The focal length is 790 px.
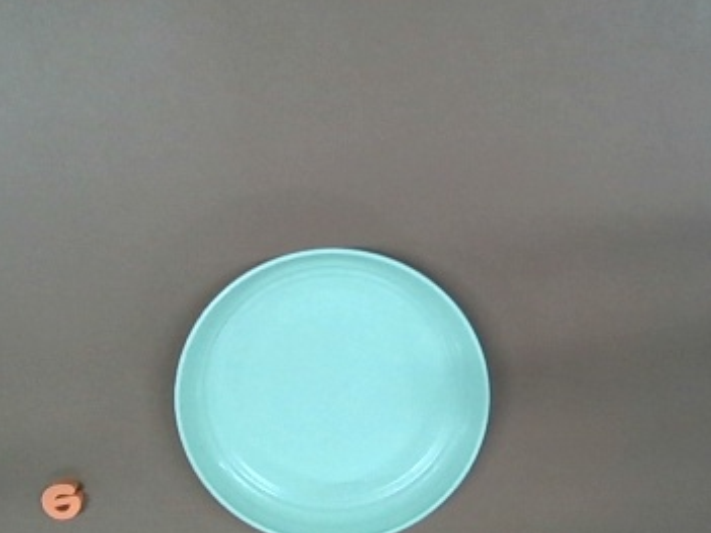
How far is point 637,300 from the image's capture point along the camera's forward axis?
511mm

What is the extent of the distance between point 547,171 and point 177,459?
30.9cm

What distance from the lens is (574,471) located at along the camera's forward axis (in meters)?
0.532

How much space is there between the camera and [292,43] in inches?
18.89

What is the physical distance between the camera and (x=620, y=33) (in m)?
0.481

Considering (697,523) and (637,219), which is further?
(697,523)

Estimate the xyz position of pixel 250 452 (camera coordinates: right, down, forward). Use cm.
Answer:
(-7.0, 12.4, 51.9)

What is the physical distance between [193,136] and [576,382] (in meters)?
0.295

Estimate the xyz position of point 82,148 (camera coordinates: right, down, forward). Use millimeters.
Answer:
(-167, -72, 490)

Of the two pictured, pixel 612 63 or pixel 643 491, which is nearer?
pixel 612 63

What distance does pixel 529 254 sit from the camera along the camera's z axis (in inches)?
19.88

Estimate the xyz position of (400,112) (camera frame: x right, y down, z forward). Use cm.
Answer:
(2.8, -9.4, 48.8)

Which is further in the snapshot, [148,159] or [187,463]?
[187,463]

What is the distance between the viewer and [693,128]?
49.2cm

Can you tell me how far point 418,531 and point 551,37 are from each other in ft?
1.114

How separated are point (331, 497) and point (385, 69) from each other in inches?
11.07

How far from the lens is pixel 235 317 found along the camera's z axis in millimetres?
499

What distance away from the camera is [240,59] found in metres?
0.481

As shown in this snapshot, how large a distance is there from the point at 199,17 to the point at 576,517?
414 mm

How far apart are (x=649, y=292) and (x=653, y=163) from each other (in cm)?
8.5

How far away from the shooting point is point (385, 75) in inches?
19.05
